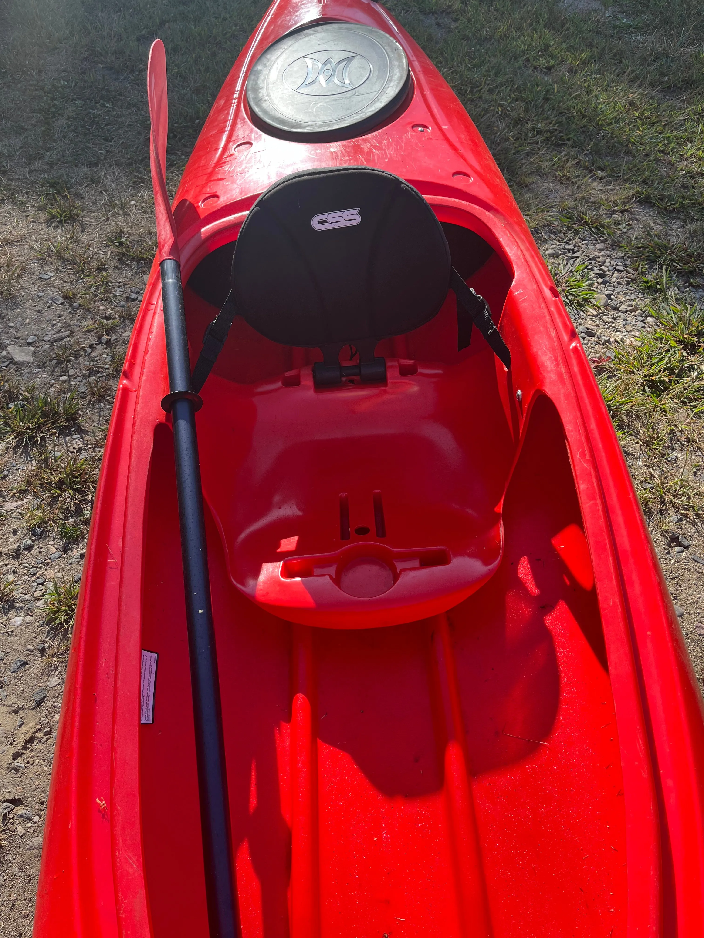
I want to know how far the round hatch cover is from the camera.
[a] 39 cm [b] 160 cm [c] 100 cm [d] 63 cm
[b]
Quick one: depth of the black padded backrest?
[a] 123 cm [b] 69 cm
[a]
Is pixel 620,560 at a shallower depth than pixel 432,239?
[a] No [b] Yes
[b]
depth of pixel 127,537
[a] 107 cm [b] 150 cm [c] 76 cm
[a]
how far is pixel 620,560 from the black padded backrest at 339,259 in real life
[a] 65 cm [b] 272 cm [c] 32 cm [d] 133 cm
[a]
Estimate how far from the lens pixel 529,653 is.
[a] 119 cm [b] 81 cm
[a]
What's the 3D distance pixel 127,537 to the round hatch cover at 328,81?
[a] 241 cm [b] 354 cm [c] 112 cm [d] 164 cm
[c]
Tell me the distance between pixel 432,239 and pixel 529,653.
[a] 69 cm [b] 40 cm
[a]
